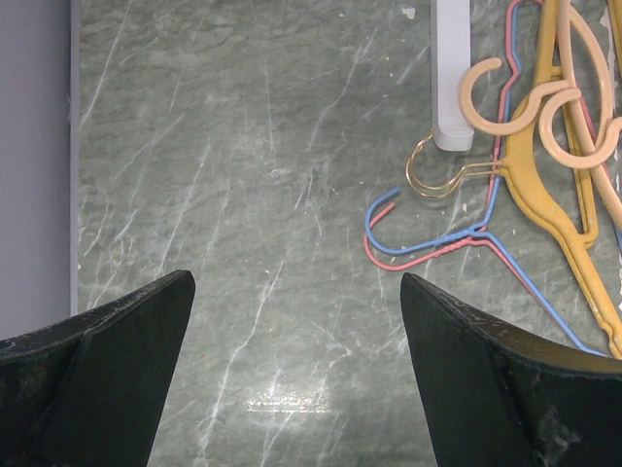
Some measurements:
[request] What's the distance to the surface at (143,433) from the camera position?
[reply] about 111 mm
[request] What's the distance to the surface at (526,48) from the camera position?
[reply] about 347 mm
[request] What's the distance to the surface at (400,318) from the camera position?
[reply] about 345 mm
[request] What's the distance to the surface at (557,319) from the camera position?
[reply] about 335 mm
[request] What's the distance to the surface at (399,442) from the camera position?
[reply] about 341 mm
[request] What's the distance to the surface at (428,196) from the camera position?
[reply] about 347 mm
